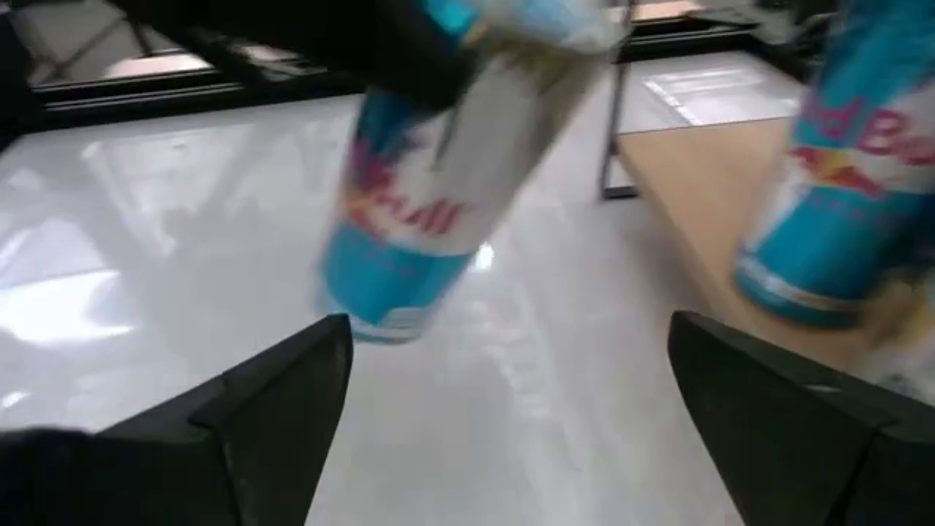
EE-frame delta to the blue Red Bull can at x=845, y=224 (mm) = 110 to the right, 15 up, 47 forward
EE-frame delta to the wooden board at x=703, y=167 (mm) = 122 to the right, 13 up, 168 forward
